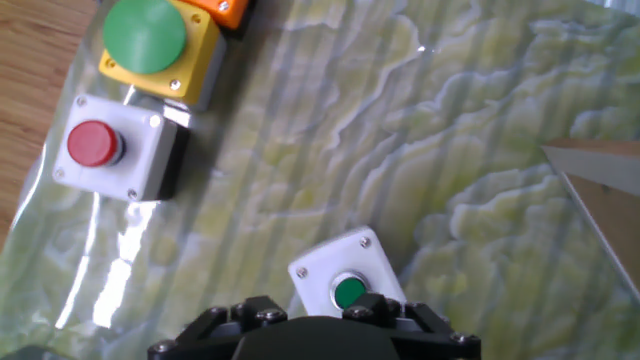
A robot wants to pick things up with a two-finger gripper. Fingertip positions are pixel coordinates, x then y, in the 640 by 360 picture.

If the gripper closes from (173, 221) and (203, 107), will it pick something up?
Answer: No

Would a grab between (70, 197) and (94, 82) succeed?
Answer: Yes

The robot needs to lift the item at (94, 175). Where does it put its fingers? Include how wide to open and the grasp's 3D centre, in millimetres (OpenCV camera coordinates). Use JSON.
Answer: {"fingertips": [[101, 200], [127, 95]], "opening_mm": 81, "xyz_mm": [-156, -20, 339]}

